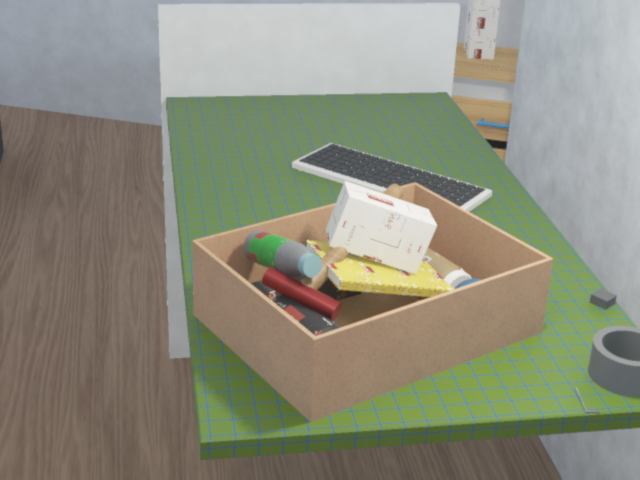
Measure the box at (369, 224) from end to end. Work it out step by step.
True size ≈ 14.1 cm
Opposite edges: (333, 212), (428, 244)
Size in pixels = sqrt((428 - 333)^2 + (244 - 212)^2) = 100 px
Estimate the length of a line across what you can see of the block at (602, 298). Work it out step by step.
True size ≈ 3.6 cm
Opposite edges: (591, 294), (614, 303)
Size in pixels = sqrt((614 - 591)^2 + (303 - 294)^2) = 25 px
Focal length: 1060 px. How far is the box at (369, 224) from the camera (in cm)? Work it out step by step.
Depth = focal length * true size / size in pixels = 1060 * 14.1 / 100 = 149.5 cm
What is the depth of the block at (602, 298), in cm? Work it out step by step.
Depth = focal length * true size / size in pixels = 1060 * 3.6 / 25 = 152.6 cm
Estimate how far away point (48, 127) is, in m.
4.036
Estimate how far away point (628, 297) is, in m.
1.941
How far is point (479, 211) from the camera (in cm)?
187.0
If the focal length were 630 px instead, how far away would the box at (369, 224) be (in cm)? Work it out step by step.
Depth = focal length * true size / size in pixels = 630 * 14.1 / 100 = 88.8 cm
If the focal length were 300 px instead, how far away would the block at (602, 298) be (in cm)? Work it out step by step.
Depth = focal length * true size / size in pixels = 300 * 3.6 / 25 = 43.2 cm
